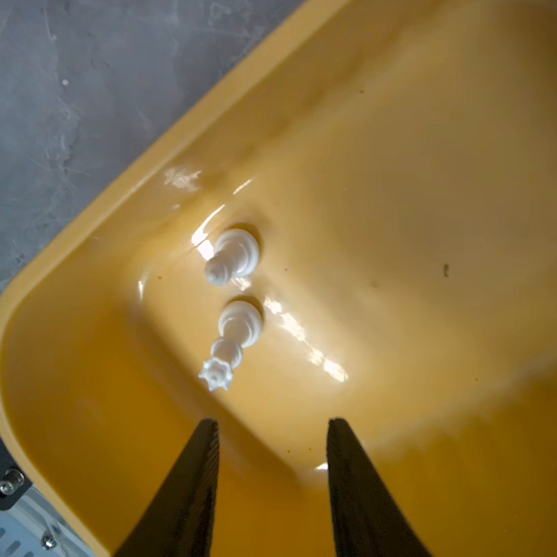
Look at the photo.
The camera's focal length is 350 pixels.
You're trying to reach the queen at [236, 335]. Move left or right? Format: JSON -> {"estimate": "left"}
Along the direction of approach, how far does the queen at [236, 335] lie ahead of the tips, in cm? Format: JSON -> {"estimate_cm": 4.9}
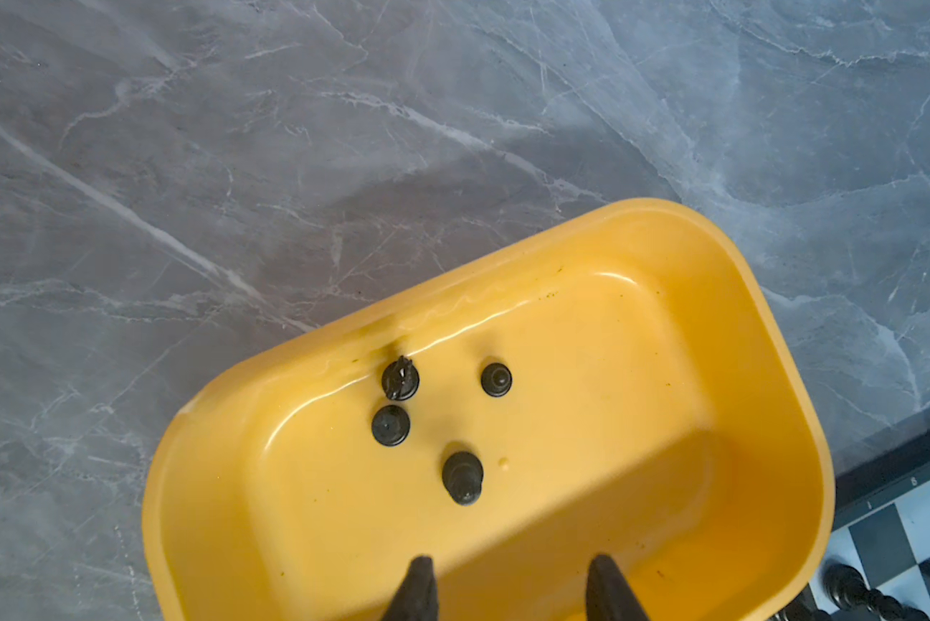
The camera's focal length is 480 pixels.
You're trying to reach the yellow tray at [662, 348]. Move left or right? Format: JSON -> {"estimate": "right"}
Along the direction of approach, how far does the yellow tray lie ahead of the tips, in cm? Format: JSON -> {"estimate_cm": 16.3}
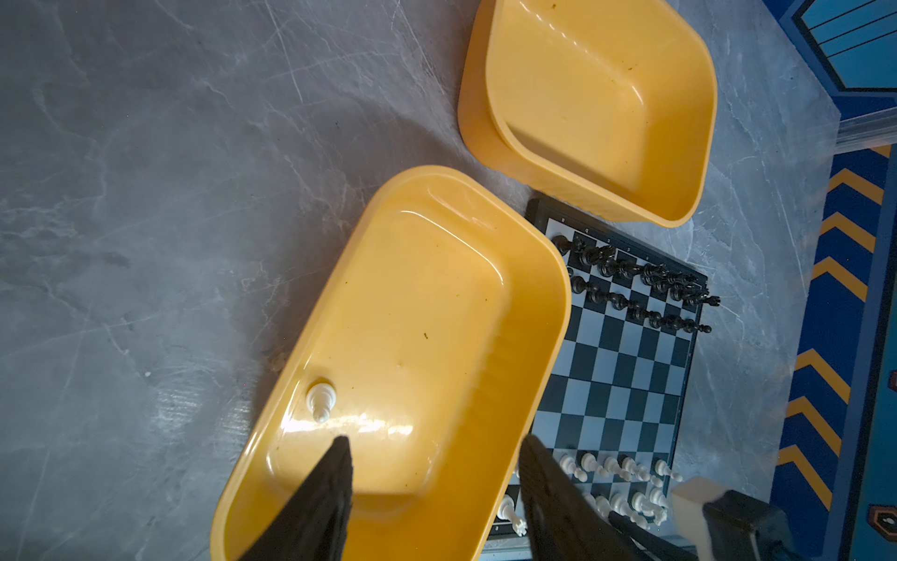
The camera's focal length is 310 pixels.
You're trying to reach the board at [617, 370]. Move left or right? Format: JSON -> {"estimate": "right"}
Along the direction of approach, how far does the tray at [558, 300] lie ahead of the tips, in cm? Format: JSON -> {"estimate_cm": 13.9}
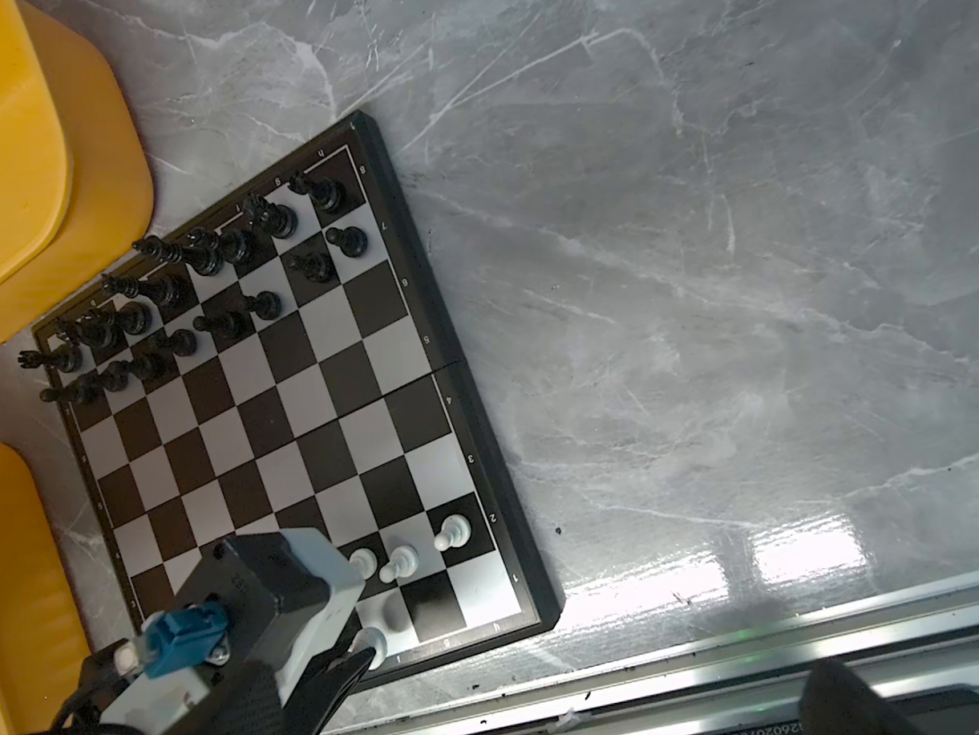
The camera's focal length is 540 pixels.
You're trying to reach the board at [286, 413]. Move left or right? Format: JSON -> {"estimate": "left"}
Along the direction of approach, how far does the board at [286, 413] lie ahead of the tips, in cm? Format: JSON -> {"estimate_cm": 21.7}
